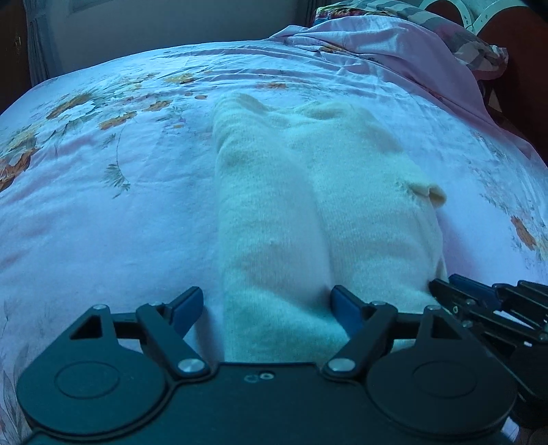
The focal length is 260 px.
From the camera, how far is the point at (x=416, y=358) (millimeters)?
56
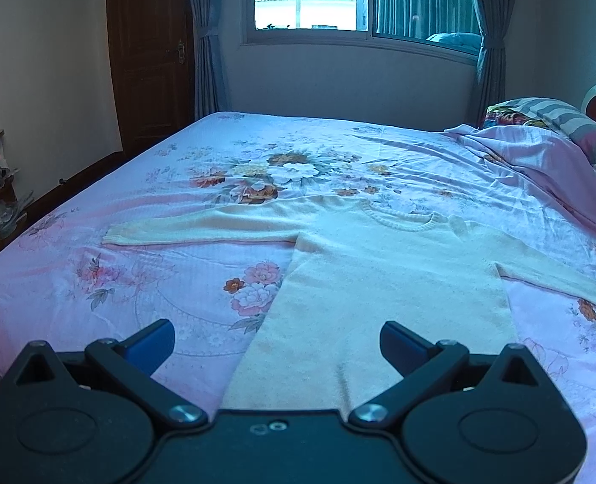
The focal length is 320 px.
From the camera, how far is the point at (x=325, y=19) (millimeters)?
1830
